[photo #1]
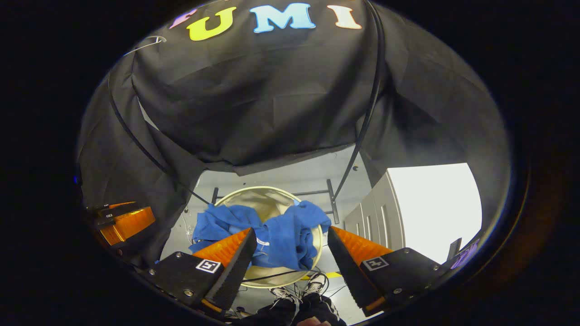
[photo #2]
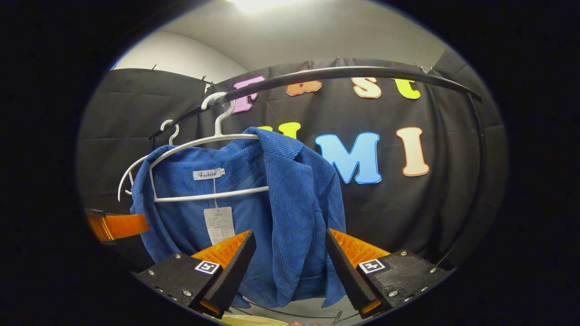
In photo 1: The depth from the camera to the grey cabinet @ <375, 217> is 39.8 centimetres.
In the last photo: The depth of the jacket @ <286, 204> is 18.3 centimetres.
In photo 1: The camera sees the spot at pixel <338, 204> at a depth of 89.5 centimetres.
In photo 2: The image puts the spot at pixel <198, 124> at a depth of 94.0 centimetres.
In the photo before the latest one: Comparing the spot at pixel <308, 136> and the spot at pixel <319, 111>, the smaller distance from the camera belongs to the spot at pixel <319, 111>.
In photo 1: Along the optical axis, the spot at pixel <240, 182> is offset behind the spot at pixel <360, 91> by 25.1 centimetres.
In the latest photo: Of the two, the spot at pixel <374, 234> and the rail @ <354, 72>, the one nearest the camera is the rail @ <354, 72>.
